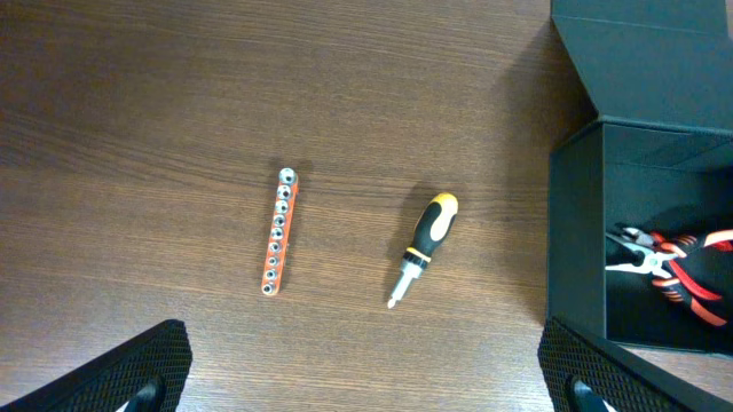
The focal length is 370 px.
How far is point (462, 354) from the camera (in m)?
0.347
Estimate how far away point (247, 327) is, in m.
0.346
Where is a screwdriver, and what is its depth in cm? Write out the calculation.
Position in the image: (423, 248)
Endpoints: (393, 306), (449, 194)
Span in pixels = √((449 - 393)² + (306 - 194)²) = 125 px
Physical span ≈ 11.9 cm
Depth = focal length × physical span / span in pixels = 370 × 11.9 / 125 = 35.2 cm
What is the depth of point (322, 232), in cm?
36.6
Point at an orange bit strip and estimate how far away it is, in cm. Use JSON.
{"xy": [277, 232], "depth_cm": 34.7}
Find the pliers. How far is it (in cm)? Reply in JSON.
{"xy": [670, 258], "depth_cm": 35.2}
